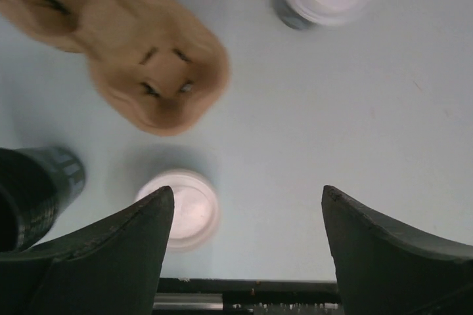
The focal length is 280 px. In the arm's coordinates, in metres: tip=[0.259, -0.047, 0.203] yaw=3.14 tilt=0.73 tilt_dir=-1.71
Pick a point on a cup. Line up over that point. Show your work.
Cup: at (27, 180)
Spot straight below the gripper: (228, 148)
Gap right in the picture ≈ -0.156 m
Gap up in the picture ≈ -0.007 m
Picture right, in the arm's axes = (cos(yaw), sin(yaw)) = (cos(3.14), sin(3.14)) = (-1.000, 0.002)
Picture up, in the arm's axes = (-sin(yaw), cos(yaw)) = (-0.002, -1.000)
Move = gap right × picture right + gap up × picture up = -0.156 × (-1.000, 0.002) + (-0.007) × (-0.002, -1.000) = (0.156, 0.007) m
New position = tip + move = (0.259, -0.047) + (0.156, 0.007) = (0.415, -0.040) m
Length of the move = √(0.156² + 0.007²) = 0.156 m
Lined up before the move (within 0.02 m)? 0.156 ≥ 0.02, so no
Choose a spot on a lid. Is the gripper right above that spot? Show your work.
Lid: at (196, 221)
Spot straight below the gripper: (228, 148)
Gap right in the picture ≈ -0.040 m
Gap up in the picture ≈ -0.080 m
Picture right, in the arm's axes = (cos(yaw), sin(yaw)) = (cos(3.14), sin(3.14)) = (-1.000, 0.002)
Picture up, in the arm's axes = (-sin(yaw), cos(yaw)) = (-0.002, -1.000)
Move = gap right × picture right + gap up × picture up = -0.040 × (-1.000, 0.002) + (-0.080) × (-0.002, -1.000) = (0.040, 0.080) m
New position = tip + move = (0.259, -0.047) + (0.040, 0.080) = (0.299, 0.033) m
Length of the move = √(0.040² + 0.080²) = 0.089 m
Lined up (within 0.02 m)? 0.089 ≥ 0.02, so no
